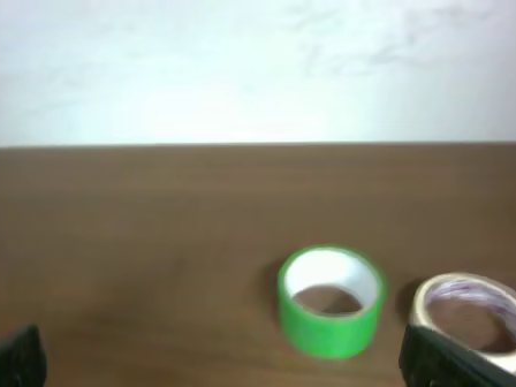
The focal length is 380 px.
Q1. Find the depth of the green tape roll at pixel (x=329, y=335).
A1. In camera coordinates, the green tape roll at pixel (x=329, y=335) has a depth of 302mm.

Q2. How wide does the hand have to open to take the green tape roll at pixel (x=329, y=335)?
A2. The real width of the green tape roll at pixel (x=329, y=335) is roughly 84mm.

